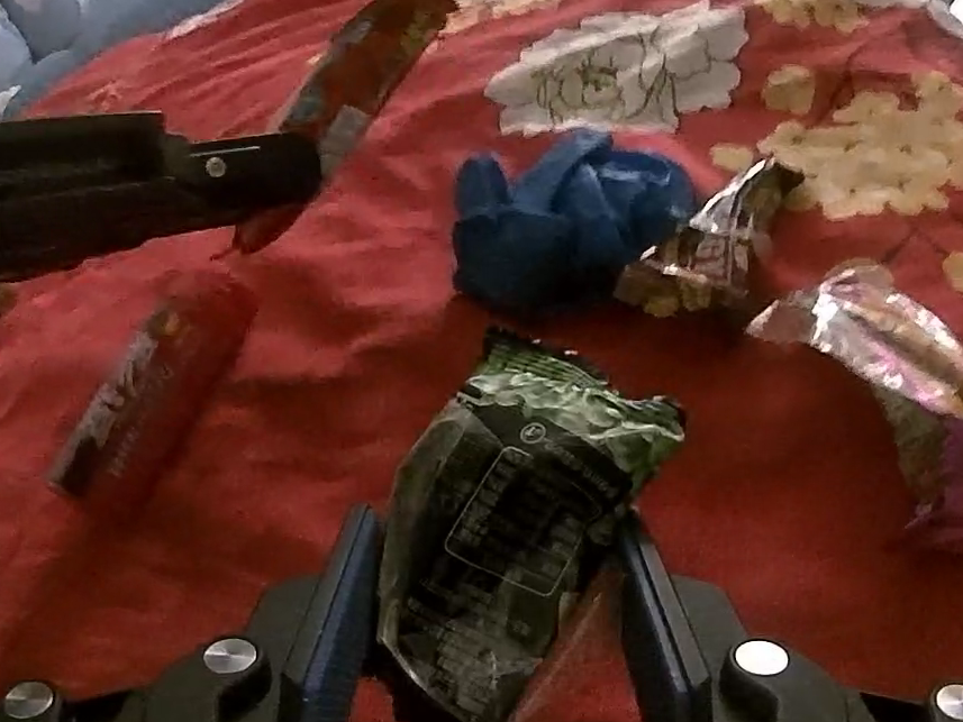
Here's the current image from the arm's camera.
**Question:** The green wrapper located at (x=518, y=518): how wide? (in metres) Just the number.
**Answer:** 0.037

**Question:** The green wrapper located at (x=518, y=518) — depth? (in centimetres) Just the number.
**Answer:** 11.0

